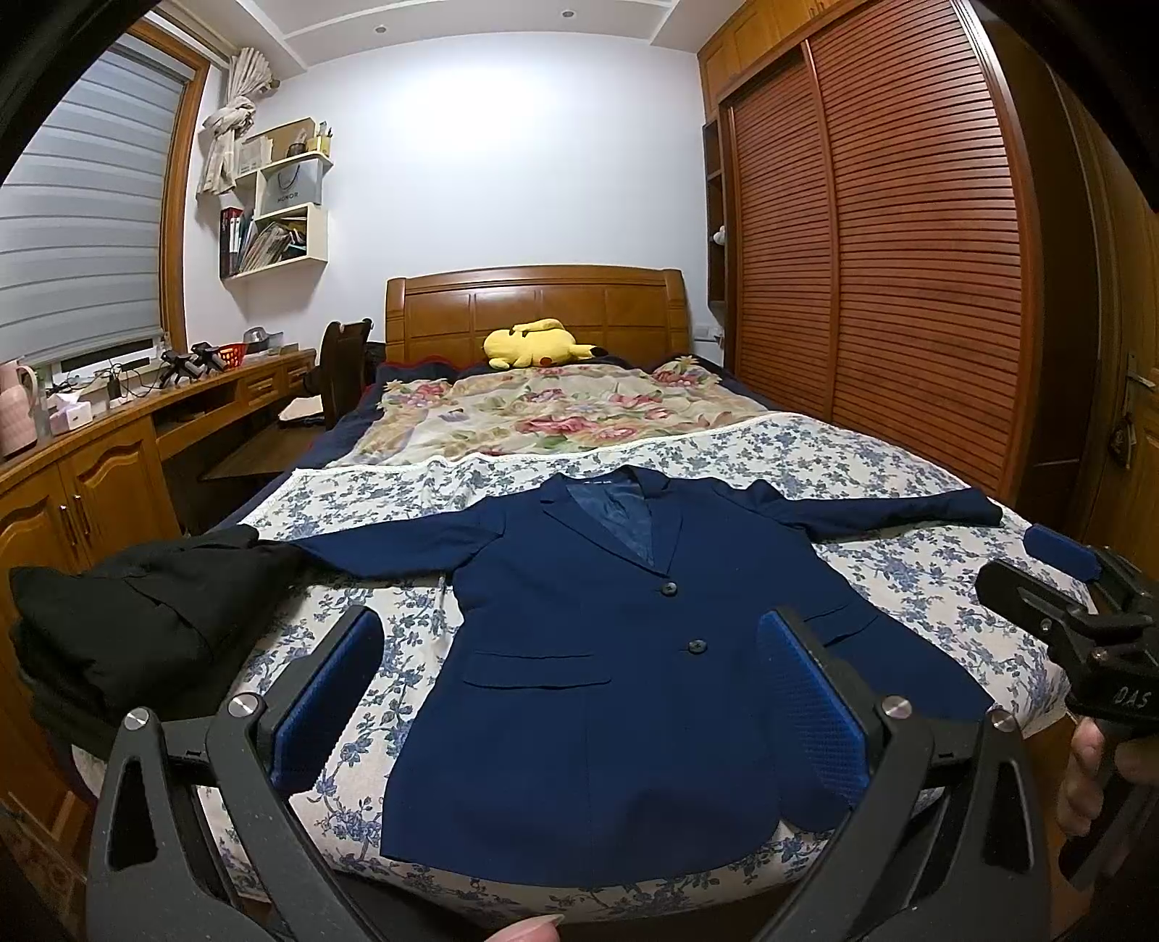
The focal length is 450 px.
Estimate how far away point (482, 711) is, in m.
0.305
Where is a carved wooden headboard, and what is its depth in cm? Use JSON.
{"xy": [537, 305], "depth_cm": 179.5}
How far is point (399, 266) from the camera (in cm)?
172.6
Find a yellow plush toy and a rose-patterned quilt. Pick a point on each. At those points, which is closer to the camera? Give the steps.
Yellow plush toy: at (537, 345), depth ~ 168.4 cm
Rose-patterned quilt: at (566, 414), depth ~ 126.7 cm
Depths: 126.7 < 168.4
Answer: rose-patterned quilt
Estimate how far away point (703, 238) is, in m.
1.799
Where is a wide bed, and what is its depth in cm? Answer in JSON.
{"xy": [906, 464], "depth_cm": 69.0}
